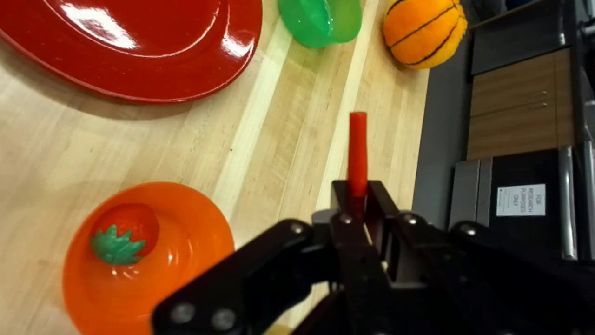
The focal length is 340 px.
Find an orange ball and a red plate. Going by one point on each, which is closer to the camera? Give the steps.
Orange ball: at (425, 30), depth ~ 48.9 cm
Red plate: at (153, 78), depth ~ 28.7 cm
Comparison: 28.7 < 48.9
Answer: red plate
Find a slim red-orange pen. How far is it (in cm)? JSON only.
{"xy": [358, 148], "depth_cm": 15.8}
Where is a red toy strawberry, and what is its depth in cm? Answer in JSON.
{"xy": [146, 225], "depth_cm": 23.9}
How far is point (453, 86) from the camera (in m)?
2.609
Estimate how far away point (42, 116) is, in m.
0.248
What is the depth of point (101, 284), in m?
0.250
